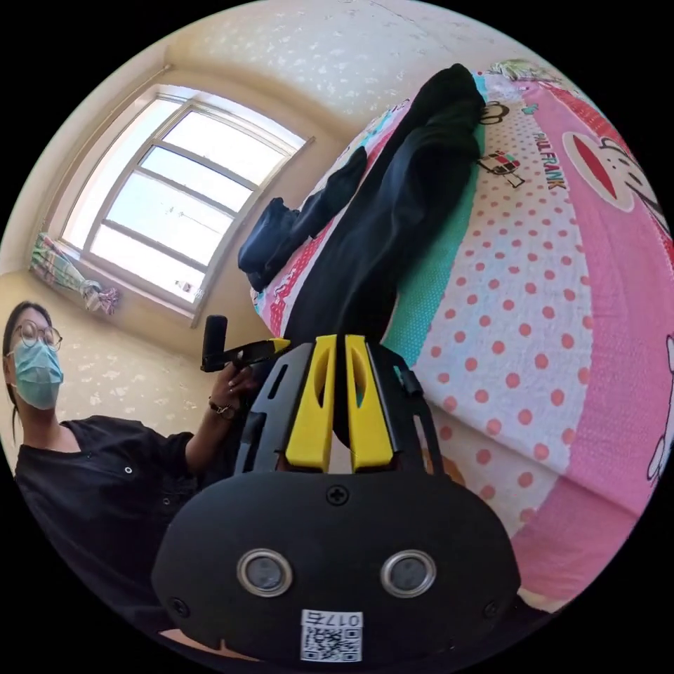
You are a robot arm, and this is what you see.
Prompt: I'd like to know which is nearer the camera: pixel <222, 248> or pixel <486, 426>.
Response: pixel <486, 426>

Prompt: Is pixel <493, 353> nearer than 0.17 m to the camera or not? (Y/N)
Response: Y

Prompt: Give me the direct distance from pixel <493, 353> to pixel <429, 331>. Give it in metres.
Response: 0.054

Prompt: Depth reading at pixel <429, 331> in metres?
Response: 0.149

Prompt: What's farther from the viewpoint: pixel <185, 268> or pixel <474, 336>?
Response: pixel <185, 268>

